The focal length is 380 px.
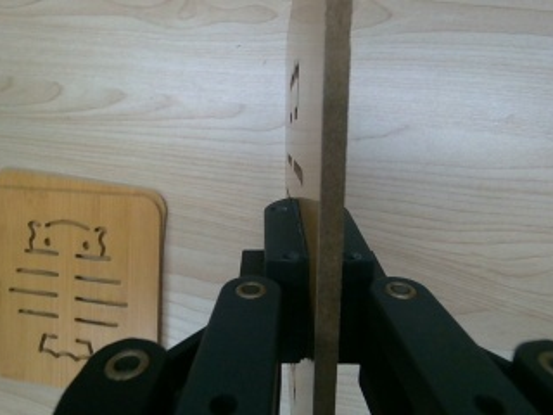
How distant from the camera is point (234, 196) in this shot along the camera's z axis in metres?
0.24

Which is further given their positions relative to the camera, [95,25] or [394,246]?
[95,25]

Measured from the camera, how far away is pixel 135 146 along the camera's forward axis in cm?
24.9

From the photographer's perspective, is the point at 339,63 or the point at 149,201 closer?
the point at 339,63

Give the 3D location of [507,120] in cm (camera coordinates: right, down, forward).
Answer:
(12.6, -4.8, 20.6)

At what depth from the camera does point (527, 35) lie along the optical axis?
202 millimetres

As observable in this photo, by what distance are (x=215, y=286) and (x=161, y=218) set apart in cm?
5.6

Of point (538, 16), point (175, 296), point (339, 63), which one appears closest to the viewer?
point (339, 63)

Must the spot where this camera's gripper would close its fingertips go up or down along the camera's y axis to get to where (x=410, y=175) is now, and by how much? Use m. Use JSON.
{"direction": "up", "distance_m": 0.027}

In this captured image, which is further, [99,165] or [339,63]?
[99,165]

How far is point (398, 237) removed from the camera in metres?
0.22

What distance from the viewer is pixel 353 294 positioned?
7.8cm

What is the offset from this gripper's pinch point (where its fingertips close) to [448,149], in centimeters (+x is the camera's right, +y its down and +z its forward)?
(8.9, -4.1, 10.0)

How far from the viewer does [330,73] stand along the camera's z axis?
6.2 centimetres

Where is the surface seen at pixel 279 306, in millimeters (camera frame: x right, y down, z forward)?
(0, 19, 70)

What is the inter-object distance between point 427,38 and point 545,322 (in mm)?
171

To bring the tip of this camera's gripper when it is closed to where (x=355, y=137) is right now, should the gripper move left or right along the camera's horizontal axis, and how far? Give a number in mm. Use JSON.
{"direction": "right", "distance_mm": 39}

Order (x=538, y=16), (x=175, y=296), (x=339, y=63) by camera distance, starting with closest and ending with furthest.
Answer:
(x=339, y=63) → (x=538, y=16) → (x=175, y=296)

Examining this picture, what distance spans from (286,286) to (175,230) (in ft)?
0.59

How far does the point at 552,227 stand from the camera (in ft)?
0.67

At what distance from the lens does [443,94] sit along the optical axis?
0.21 m

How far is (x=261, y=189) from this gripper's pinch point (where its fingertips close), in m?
0.12

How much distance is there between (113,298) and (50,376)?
8.0 centimetres

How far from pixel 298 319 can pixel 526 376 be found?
0.04 metres

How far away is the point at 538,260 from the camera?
0.678ft

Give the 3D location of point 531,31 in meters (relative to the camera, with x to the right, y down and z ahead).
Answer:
(0.136, -0.094, 0.202)

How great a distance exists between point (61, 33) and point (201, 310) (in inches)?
8.36
